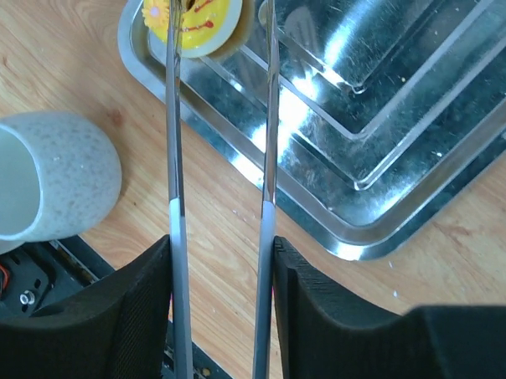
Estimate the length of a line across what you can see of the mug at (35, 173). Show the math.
Physical size ≈ 8.6 cm
Edges: (20, 114), (52, 238)
Size in the image = √((52 - 20)² + (238 - 114)²) = 128 px
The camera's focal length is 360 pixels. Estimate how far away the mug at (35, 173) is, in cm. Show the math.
Distance from the camera = focal length × physical size / size in the image = 360 × 8.6 / 128 = 24.2 cm
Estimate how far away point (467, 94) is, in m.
0.21
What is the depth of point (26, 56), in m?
0.32
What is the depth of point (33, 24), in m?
0.31
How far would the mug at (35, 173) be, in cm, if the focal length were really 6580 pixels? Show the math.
Distance from the camera = focal length × physical size / size in the image = 6580 × 8.6 / 128 = 442.1 cm
